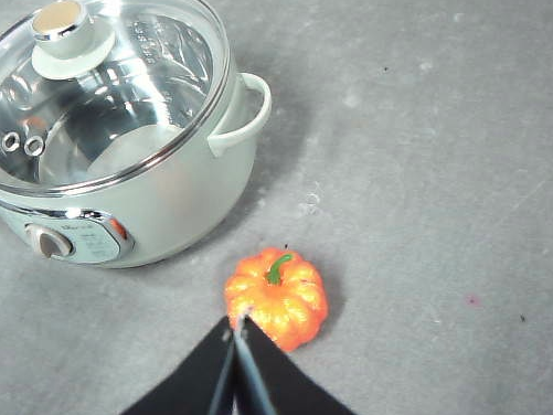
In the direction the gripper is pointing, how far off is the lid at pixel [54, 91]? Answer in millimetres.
404 millimetres.
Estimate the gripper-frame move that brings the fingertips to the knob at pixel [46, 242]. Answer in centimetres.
Left 15.0 centimetres, down 7.9 centimetres, forward 25.2 centimetres.
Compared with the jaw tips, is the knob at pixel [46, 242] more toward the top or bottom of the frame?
Top.
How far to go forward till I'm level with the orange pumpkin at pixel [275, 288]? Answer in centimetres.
22.4 centimetres.
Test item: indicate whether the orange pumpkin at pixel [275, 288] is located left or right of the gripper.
Right.
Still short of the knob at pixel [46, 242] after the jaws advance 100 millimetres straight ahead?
Yes.
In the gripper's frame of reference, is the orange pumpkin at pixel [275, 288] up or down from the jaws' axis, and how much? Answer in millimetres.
Down 106 millimetres.
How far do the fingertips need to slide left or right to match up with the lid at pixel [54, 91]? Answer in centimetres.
Left 18.1 centimetres.
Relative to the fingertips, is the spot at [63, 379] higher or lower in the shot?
Lower.
